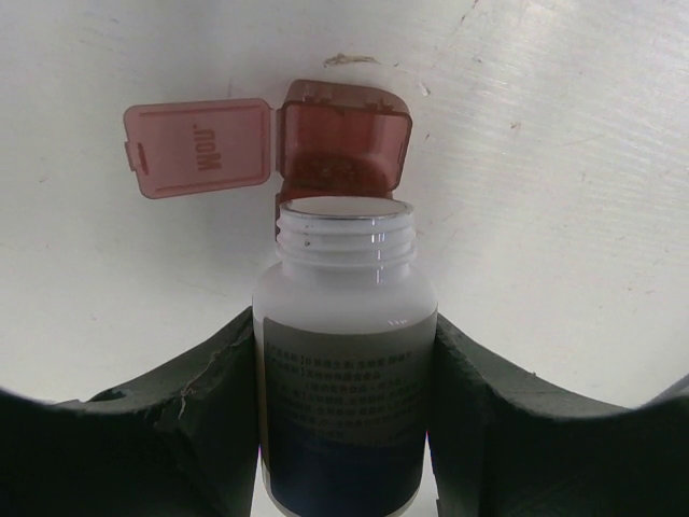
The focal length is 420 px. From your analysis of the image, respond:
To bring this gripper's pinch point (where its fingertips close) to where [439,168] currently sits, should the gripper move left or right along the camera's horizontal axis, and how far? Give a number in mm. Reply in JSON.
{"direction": "right", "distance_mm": 35}

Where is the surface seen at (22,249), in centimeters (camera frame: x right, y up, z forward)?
(-14.3, 0.6, 18.5)

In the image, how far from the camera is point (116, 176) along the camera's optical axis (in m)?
0.159

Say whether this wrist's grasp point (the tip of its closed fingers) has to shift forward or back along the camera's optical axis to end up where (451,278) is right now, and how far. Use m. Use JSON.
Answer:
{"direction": "forward", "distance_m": 0.043}

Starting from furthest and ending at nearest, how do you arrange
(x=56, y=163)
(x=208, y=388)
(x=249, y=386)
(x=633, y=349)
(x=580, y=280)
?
1. (x=633, y=349)
2. (x=580, y=280)
3. (x=56, y=163)
4. (x=249, y=386)
5. (x=208, y=388)

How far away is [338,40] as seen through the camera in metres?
0.127

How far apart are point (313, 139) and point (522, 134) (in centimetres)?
7.4

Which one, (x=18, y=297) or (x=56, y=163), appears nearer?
(x=56, y=163)

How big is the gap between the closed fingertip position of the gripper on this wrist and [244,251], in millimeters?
60

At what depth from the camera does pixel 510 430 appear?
61 millimetres

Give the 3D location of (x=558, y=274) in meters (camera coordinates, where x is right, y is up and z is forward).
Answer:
(0.097, -0.005, 0.190)

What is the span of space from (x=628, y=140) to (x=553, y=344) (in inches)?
4.59

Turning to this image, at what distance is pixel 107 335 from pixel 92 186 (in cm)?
9.8

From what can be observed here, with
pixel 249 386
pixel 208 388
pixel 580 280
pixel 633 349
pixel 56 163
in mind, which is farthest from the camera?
pixel 633 349

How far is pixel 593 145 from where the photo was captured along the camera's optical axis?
14.8 centimetres

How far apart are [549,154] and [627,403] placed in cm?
20.1

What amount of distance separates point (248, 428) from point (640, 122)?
0.521 feet

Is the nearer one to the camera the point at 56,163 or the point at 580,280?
the point at 56,163

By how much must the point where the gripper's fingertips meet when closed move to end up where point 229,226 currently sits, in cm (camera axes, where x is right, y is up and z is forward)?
(-4.8, 3.3, 2.6)

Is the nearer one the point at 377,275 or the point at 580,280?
the point at 377,275

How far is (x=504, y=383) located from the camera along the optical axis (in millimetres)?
79

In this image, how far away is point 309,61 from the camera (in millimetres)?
131

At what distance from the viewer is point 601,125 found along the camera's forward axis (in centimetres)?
14.3

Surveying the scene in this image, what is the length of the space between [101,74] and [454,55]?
0.368 ft

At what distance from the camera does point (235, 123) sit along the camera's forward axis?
4.64 inches

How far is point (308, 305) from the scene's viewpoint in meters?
0.099

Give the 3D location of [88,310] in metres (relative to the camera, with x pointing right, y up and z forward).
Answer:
(-0.130, -0.024, 0.212)
